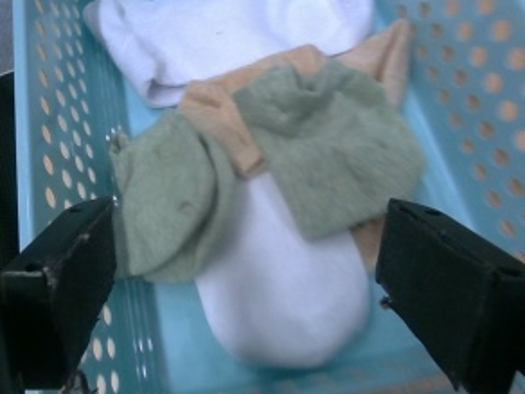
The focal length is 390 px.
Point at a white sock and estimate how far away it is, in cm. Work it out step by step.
Location: (178, 38)
Endpoints: (110, 52), (365, 34)
Size in the image = √((365 - 110)² + (52 - 34)²) = 256 px
True size ≈ 15.8 cm
Distance = focal length × true size / size in the image = 390 × 15.8 / 256 = 24.1 cm
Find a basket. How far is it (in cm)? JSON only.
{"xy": [498, 101], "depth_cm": 17.1}
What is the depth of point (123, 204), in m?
0.202
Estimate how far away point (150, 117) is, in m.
0.243
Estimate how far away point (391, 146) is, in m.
0.184
